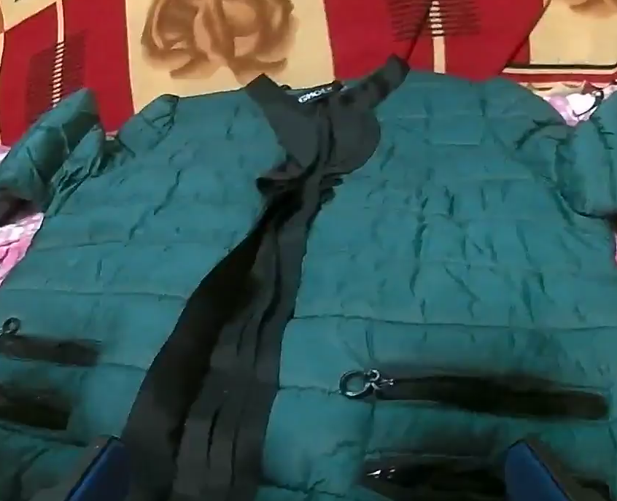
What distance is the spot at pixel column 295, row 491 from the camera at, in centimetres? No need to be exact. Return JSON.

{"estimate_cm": 17}

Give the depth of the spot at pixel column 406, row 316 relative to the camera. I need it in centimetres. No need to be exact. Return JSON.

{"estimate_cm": 22}

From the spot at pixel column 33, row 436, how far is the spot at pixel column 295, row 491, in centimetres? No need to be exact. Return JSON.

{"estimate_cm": 14}

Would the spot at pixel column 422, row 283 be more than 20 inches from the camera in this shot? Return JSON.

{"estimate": false}

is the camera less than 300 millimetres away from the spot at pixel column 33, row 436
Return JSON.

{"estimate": true}

